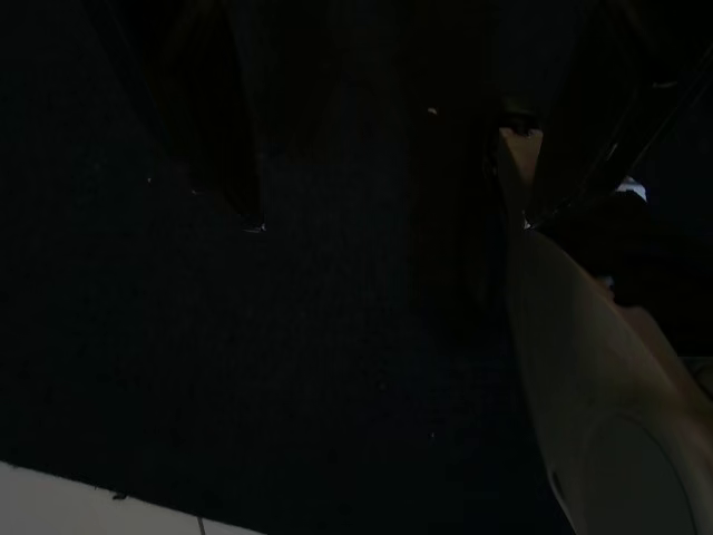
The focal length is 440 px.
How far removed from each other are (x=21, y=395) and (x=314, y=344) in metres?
0.26

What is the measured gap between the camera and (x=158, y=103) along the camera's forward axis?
2.71 inches

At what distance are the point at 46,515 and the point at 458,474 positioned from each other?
0.36 m

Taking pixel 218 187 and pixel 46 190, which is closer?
pixel 218 187

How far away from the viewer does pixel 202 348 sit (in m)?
0.40

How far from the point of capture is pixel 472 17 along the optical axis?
0.41 metres

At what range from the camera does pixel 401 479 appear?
391 mm

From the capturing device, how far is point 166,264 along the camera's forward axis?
402mm

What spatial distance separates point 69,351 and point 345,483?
27.4cm

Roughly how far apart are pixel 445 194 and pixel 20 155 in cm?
39.3

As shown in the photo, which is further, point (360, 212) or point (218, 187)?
point (360, 212)

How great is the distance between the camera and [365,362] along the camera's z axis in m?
0.40

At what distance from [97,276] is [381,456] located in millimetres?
303

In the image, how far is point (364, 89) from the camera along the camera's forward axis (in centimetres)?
40.9

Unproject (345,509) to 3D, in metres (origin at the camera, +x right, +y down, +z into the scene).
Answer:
(-0.008, 0.200, 0.389)

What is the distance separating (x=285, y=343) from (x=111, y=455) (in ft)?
0.59

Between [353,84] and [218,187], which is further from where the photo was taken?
[353,84]

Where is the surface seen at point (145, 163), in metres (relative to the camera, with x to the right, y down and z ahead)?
(-0.194, -0.109, 0.407)

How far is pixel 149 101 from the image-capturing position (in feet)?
0.23

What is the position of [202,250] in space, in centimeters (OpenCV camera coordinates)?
(-13.9, -2.8, 40.2)

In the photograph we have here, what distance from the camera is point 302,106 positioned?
40.8 centimetres
